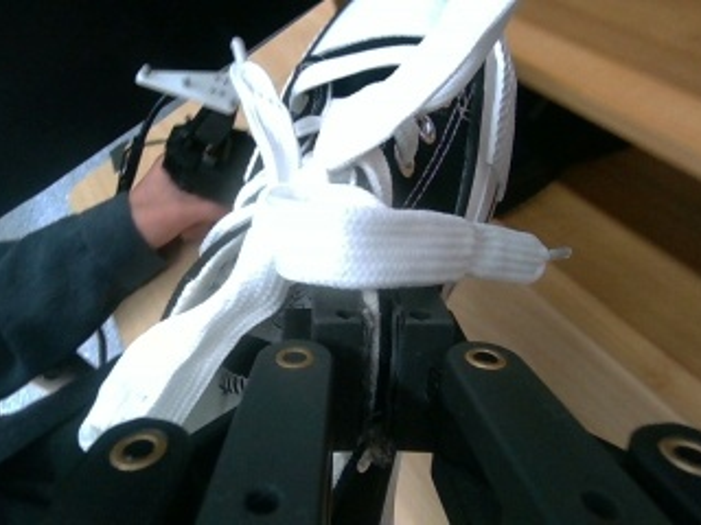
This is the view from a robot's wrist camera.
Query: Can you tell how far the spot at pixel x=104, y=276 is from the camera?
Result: approx. 15.9 inches
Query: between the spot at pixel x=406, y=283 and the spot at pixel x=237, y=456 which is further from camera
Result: the spot at pixel x=406, y=283
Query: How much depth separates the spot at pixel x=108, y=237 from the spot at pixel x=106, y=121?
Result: approx. 28.0 inches
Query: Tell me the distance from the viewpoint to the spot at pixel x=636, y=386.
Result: approx. 12.1 inches
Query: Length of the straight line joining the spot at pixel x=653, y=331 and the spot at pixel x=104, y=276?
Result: approx. 16.5 inches
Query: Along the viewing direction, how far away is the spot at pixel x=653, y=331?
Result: approx. 12.4 inches
